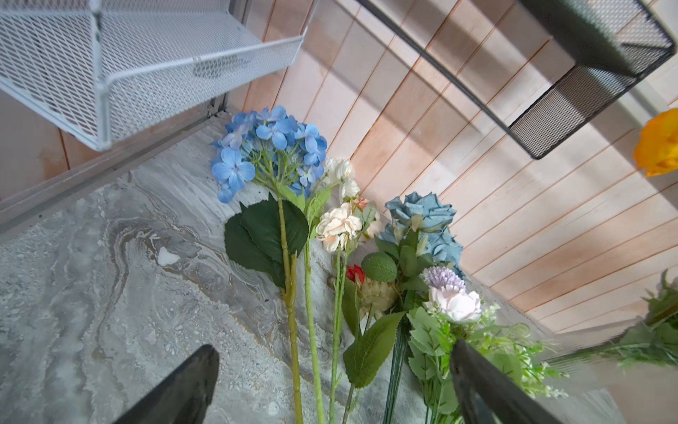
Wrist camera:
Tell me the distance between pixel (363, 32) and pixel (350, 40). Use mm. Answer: 23 mm
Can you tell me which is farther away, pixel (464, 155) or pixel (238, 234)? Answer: pixel (464, 155)
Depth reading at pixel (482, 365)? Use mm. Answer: 77 mm
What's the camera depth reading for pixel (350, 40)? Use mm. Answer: 398 mm
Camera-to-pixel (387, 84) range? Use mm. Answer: 424 mm
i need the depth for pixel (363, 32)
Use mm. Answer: 389 mm
